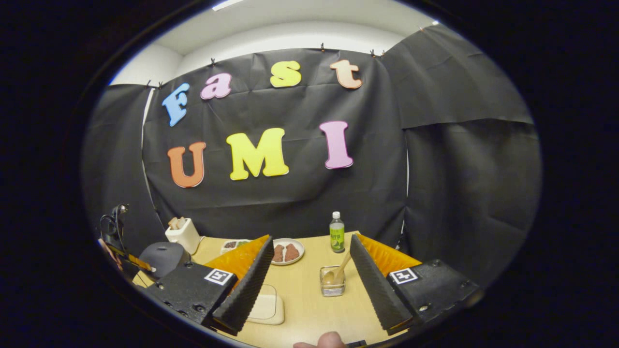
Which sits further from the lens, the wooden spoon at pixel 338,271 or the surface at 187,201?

The surface at 187,201

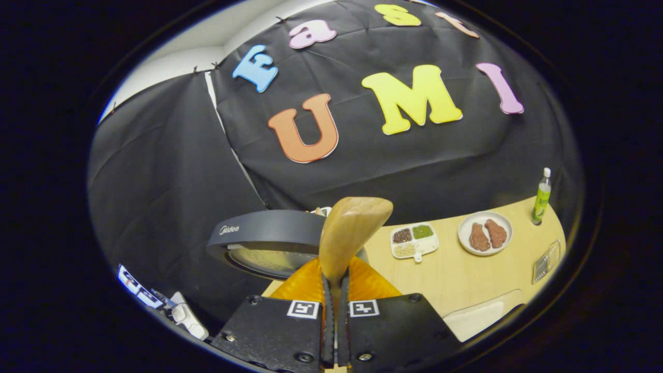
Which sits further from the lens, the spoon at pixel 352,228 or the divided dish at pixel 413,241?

The divided dish

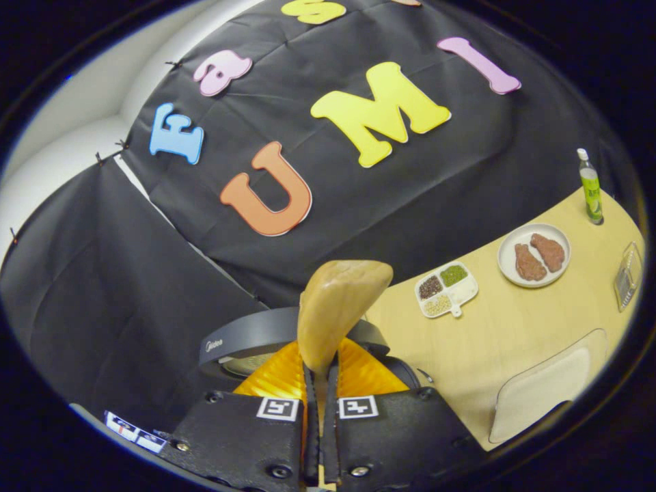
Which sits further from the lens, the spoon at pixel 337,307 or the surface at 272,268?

The surface at 272,268

